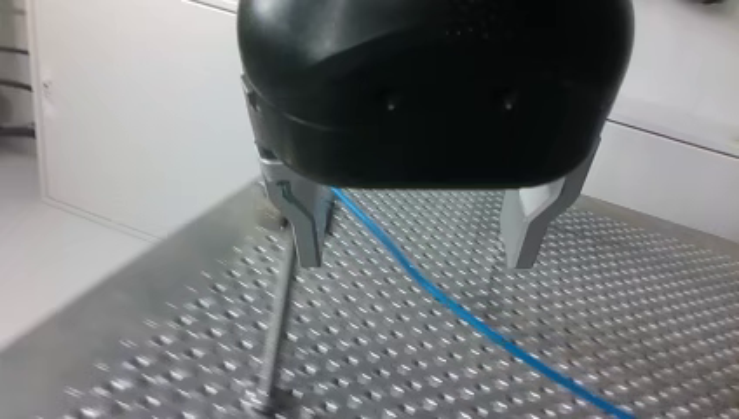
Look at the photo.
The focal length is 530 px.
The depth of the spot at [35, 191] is 163.8 centimeters.
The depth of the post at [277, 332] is 26.0 centimeters.
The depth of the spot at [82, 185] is 152.4 centimeters.
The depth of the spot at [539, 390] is 33.9 centimeters.
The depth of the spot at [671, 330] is 44.2 centimeters.
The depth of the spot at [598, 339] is 40.6 centimeters.
